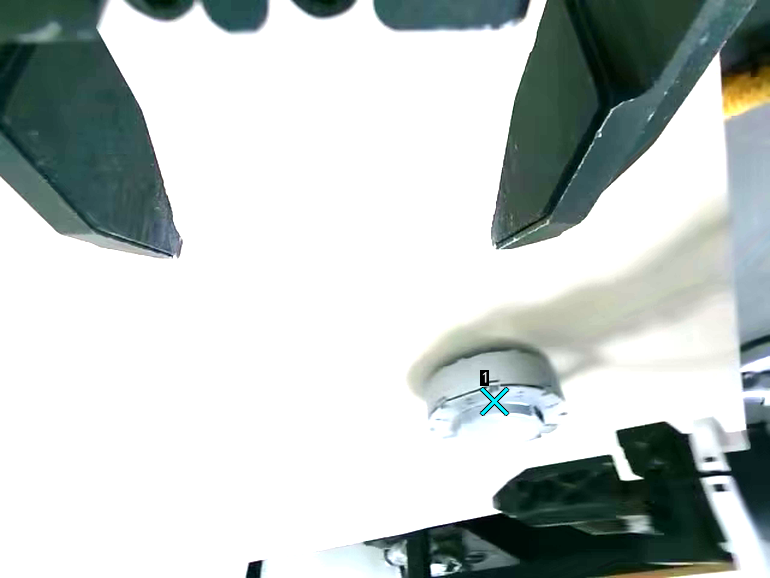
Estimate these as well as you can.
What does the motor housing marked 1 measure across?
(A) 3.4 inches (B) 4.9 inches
(A) 3.4 inches
